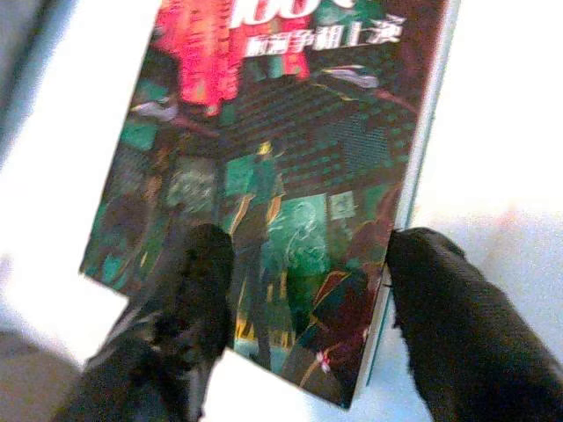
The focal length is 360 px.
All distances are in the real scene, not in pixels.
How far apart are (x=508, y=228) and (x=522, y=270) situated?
12 mm

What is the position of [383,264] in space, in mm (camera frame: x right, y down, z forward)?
(29, 15, 100)

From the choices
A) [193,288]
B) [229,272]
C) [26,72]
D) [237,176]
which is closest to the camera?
[193,288]

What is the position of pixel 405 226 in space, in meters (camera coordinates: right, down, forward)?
(0.038, 0.005, 0.108)

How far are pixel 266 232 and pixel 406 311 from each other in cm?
5.4

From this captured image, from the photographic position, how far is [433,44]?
4.03 inches

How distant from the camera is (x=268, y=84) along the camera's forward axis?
0.134 metres

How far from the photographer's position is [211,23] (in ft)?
0.513

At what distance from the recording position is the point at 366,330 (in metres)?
0.101

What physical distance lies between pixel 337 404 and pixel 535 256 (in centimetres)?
6.9

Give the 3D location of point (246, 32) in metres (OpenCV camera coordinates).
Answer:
(-0.014, -0.072, 0.144)

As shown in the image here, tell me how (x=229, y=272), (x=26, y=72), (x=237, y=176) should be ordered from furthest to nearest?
(x=26, y=72), (x=237, y=176), (x=229, y=272)

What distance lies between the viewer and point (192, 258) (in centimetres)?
7.6

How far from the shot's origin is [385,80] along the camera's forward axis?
0.108 meters

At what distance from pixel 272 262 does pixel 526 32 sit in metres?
0.105

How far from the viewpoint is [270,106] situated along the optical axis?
0.433ft

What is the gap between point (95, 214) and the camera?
0.601 feet

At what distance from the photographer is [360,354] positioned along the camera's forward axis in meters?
0.101

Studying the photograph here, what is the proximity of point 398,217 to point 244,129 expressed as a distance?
2.69 inches

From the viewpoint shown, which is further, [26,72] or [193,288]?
[26,72]

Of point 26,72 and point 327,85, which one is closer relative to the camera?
point 327,85

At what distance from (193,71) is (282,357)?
12.5 centimetres

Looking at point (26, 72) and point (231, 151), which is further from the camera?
point (26, 72)
